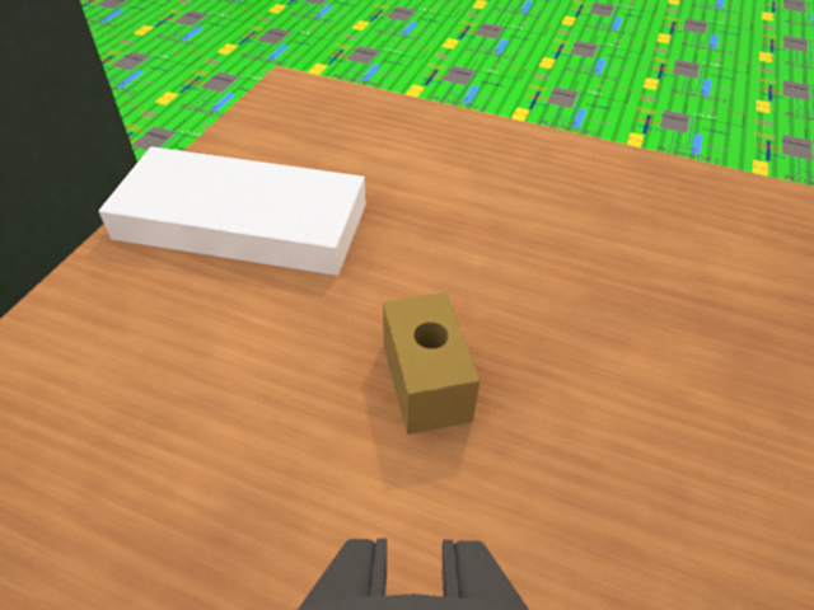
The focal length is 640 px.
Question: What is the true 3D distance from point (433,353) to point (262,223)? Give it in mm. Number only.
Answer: 164

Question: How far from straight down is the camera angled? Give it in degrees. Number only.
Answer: 42

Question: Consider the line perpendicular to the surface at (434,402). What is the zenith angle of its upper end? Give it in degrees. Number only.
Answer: 90

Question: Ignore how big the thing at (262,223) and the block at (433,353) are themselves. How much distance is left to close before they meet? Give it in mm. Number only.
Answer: 68

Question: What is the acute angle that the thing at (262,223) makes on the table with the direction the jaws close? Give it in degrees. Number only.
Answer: 11

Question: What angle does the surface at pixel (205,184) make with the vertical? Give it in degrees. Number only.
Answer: 90

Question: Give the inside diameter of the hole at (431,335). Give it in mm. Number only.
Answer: 19

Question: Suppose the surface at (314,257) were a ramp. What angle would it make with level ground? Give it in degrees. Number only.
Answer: 90

